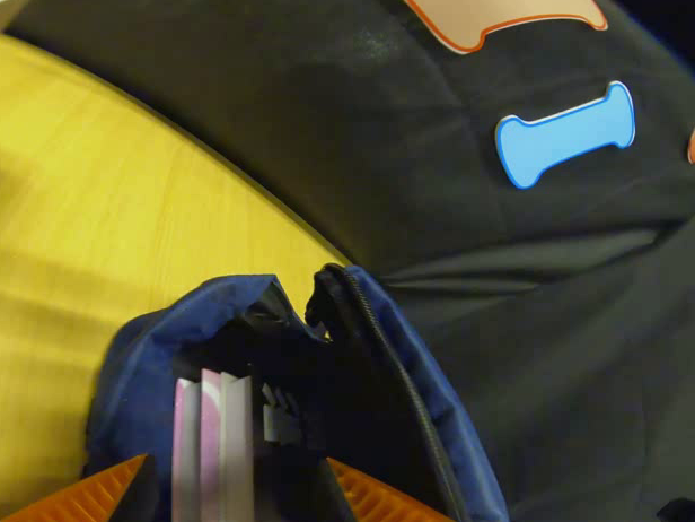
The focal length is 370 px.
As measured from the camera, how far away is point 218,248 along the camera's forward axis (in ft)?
1.214

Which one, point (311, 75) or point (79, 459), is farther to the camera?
point (311, 75)

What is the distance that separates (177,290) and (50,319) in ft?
0.416

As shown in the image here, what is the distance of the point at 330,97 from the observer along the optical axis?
37.1 cm

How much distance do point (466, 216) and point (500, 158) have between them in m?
0.135

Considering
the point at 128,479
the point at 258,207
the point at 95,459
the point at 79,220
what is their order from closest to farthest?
the point at 128,479, the point at 95,459, the point at 79,220, the point at 258,207

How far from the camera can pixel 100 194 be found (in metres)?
0.251

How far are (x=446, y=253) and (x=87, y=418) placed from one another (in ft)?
2.026

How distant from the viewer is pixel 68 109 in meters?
0.254

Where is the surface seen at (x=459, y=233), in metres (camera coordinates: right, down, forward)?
(0.193, -0.057, 0.597)

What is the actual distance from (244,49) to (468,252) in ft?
1.699

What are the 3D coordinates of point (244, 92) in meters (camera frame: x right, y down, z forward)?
(-0.099, -0.220, 0.358)

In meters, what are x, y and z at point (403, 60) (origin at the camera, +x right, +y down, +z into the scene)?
(0.076, -0.239, 0.326)

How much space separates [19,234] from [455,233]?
58.6cm

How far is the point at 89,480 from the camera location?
0.080m

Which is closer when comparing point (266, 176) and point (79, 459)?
point (79, 459)

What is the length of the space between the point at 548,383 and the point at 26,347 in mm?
619

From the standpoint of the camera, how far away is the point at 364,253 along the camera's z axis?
0.670 metres

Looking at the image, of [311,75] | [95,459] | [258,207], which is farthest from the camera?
[258,207]

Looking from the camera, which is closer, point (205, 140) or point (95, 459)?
point (95, 459)

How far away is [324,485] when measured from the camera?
115 mm

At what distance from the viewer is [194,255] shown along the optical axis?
331 millimetres

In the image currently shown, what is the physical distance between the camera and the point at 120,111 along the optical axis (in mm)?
317
